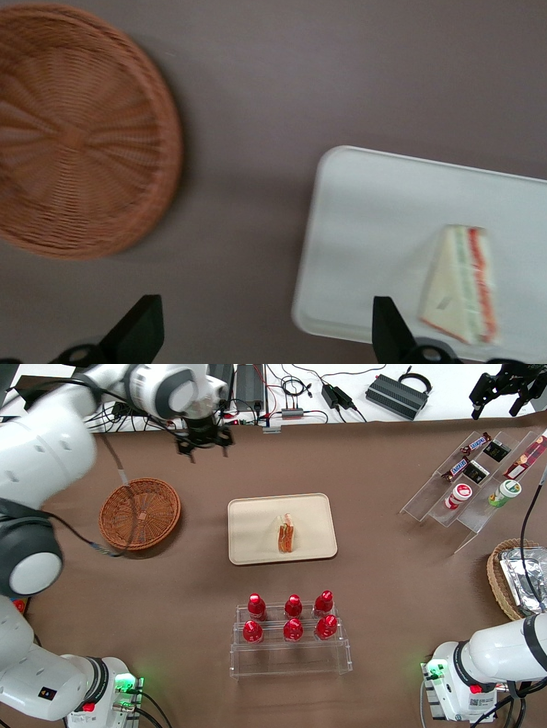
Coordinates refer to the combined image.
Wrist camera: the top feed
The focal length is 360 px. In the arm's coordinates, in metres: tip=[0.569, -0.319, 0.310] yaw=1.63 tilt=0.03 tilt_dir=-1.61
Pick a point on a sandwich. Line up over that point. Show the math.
Sandwich: at (462, 283)
Spot straight below the gripper: (294, 188)
Offset right in the image ≈ 0.226 m
Offset up in the image ≈ -0.133 m
Image right, in the arm's axes = (cos(yaw), sin(yaw)) = (cos(1.63), sin(1.63)) = (-0.059, 0.998)
Image up, in the arm's axes = (-sin(yaw), cos(yaw)) = (-0.998, -0.059)
Move = offset right × image right + offset up × image up = 0.226 × (-0.059, 0.998) + (-0.133) × (-0.998, -0.059) = (0.119, 0.233) m
Goal = tip + move = (0.569, -0.319) + (0.119, 0.233) = (0.688, -0.086) m
Length of the move = √(0.119² + 0.233²) = 0.262 m
Lined up before moving (within 0.02 m)? 0.262 ≥ 0.02, so no
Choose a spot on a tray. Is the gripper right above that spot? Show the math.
Tray: at (368, 227)
Spot straight below the gripper: (294, 188)
Offset right in the image ≈ 0.098 m
Offset up in the image ≈ -0.055 m
Image right, in the arm's axes = (cos(yaw), sin(yaw)) = (cos(1.63), sin(1.63)) = (-0.059, 0.998)
Image up, in the arm's axes = (-sin(yaw), cos(yaw)) = (-0.998, -0.059)
Move = offset right × image right + offset up × image up = 0.098 × (-0.059, 0.998) + (-0.055) × (-0.998, -0.059) = (0.049, 0.101) m
Goal = tip + move = (0.569, -0.319) + (0.049, 0.101) = (0.618, -0.218) m
Length of the move = √(0.049² + 0.101²) = 0.112 m
Lined up (within 0.02 m)? 0.112 ≥ 0.02, so no
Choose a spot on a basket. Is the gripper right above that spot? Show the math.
Basket: at (78, 134)
Spot straight below the gripper: (294, 188)
Offset right in the image ≈ -0.270 m
Offset up in the image ≈ 0.072 m
Image right, in the arm's axes = (cos(yaw), sin(yaw)) = (cos(1.63), sin(1.63)) = (-0.059, 0.998)
Image up, in the arm's axes = (-sin(yaw), cos(yaw)) = (-0.998, -0.059)
Move = offset right × image right + offset up × image up = -0.270 × (-0.059, 0.998) + 0.072 × (-0.998, -0.059) = (-0.056, -0.274) m
Goal = tip + move = (0.569, -0.319) + (-0.056, -0.274) = (0.513, -0.593) m
Length of the move = √((-0.056)² + (-0.274)²) = 0.280 m
Lined up (within 0.02 m)? 0.280 ≥ 0.02, so no
